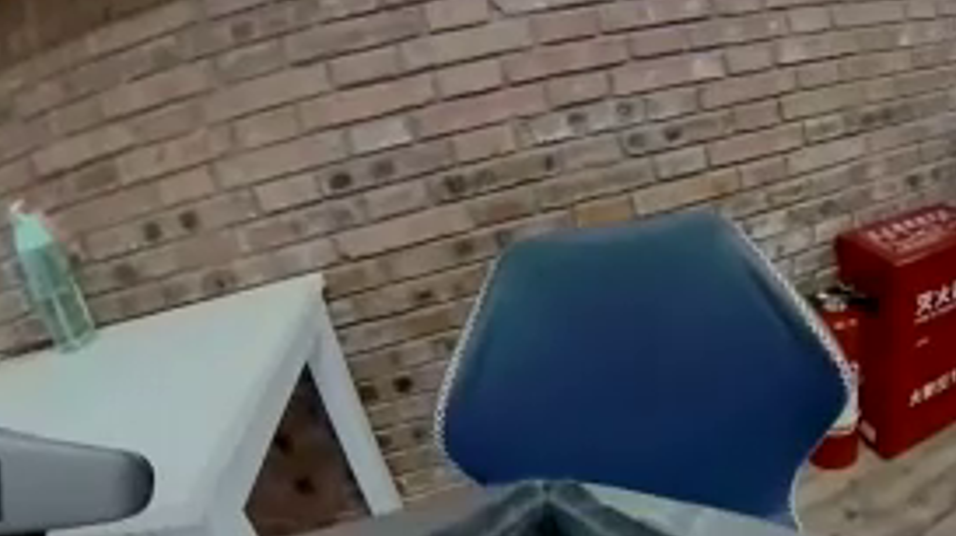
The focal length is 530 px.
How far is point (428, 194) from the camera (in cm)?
92.3
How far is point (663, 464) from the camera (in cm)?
59.4
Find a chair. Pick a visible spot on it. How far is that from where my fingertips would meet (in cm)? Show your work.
Where the fingertips would meet: pixel (513, 479), depth ≈ 10.7 cm
Chair: pixel (649, 345), depth ≈ 57.8 cm
Ahead = object depth - fingertip depth = 57.8 - 10.7 = 47.1 cm
Right of the fingertips ≈ 12.3 cm
Down from the fingertips ≈ 7.4 cm
Distance = √(ahead² + right² + down²) = √(47.1² + 12.3² + 7.4²) = 49.2 cm
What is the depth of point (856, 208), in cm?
112.5
